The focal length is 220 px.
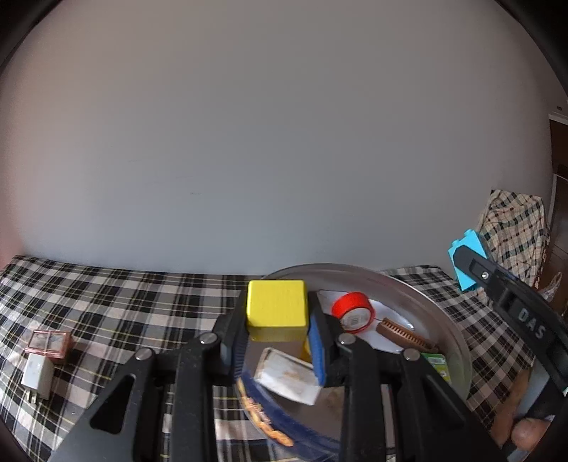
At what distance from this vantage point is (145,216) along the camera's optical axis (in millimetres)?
304

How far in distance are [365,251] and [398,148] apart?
22.1 centimetres

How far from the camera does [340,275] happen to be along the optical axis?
0.316 metres

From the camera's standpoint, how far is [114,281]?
28.4cm

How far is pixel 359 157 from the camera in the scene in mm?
337

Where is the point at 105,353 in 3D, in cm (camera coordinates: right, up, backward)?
(-19.6, -12.5, -16.5)

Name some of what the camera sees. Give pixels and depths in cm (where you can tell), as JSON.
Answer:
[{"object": "yellow cube", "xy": [276, 307], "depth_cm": 9.9}, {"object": "small pink box", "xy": [49, 342]}, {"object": "red tape roll", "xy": [353, 311], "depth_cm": 24.1}, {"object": "checked tablecloth", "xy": [106, 301], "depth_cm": 23.8}, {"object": "white charger plug", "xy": [37, 376]}, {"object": "checked cloth", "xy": [514, 231]}]

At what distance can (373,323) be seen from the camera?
27.5 centimetres

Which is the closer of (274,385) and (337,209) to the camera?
(274,385)

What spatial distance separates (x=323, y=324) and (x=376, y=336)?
220 millimetres

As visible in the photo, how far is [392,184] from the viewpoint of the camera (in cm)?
37.2

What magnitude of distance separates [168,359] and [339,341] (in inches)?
2.63

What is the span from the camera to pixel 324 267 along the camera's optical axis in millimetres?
310

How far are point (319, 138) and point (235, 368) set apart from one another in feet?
1.092

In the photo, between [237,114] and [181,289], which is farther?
[181,289]

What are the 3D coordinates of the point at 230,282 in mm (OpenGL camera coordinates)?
(-78, -66, -350)

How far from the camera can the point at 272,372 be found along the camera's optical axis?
11.8 cm

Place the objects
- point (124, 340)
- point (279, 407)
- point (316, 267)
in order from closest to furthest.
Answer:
point (279, 407) < point (124, 340) < point (316, 267)
